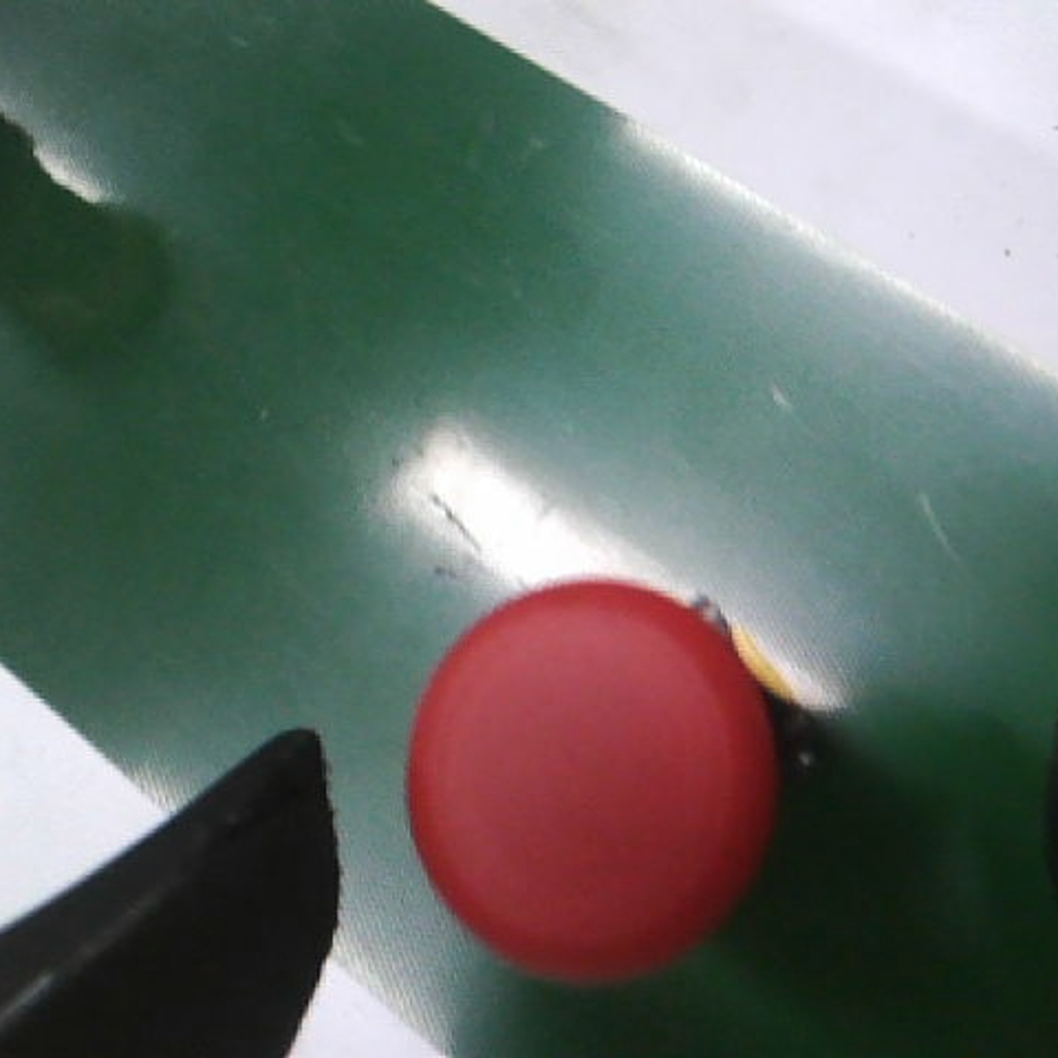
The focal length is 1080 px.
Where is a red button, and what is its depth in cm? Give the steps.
Pixel: (594, 772)
Edge pixels: (457, 914), (729, 642)
Size in the image = sqrt((729 - 457)^2 + (914 - 642)^2) = 385 px
True size: about 3.4 cm
Distance from the camera = focal length * true size / size in the image = 1080 * 3.4 / 385 = 9.5 cm
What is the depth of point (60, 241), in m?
0.221
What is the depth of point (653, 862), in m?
0.095
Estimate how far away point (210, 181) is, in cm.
21.9
